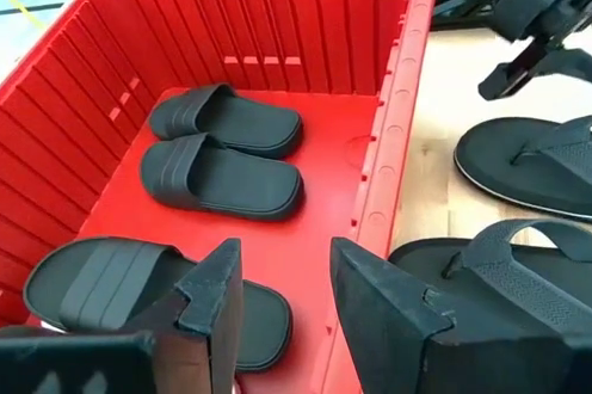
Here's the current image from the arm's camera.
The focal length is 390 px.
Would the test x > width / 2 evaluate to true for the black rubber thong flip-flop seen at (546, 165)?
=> Yes
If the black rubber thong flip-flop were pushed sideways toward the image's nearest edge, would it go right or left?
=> Right
